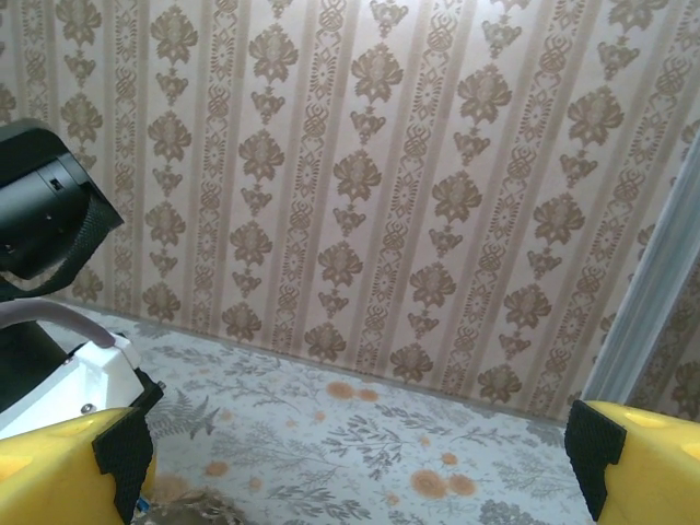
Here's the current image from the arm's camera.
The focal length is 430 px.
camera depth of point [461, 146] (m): 0.573
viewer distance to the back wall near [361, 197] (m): 0.612
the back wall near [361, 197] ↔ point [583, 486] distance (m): 0.542
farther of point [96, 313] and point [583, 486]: point [96, 313]
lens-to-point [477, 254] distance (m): 0.613
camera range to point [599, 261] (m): 0.592
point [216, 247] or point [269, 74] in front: point [269, 74]
